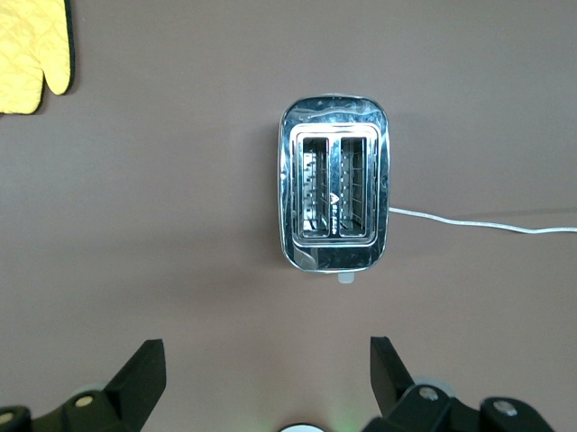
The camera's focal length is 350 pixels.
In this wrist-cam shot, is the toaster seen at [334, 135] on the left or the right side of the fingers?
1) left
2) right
2

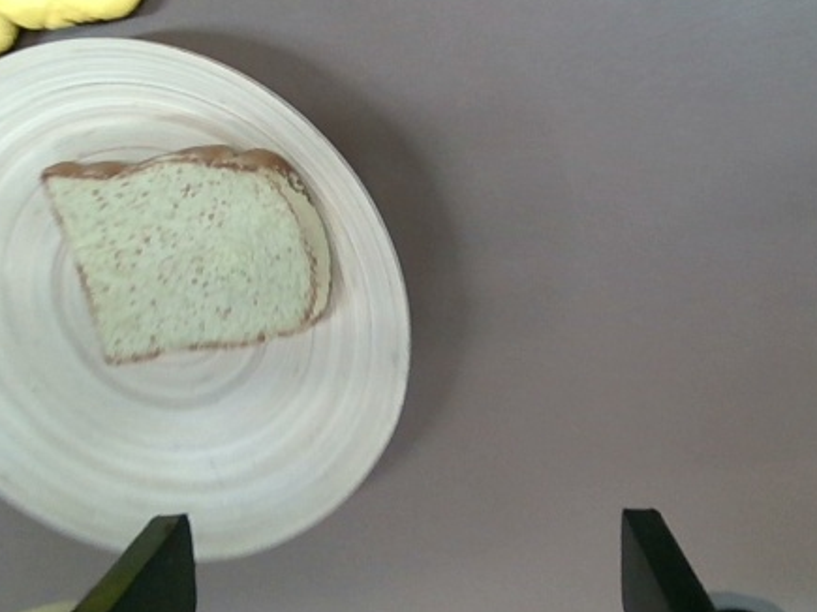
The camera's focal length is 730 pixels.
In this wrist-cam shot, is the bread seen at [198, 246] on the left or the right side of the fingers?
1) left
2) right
1

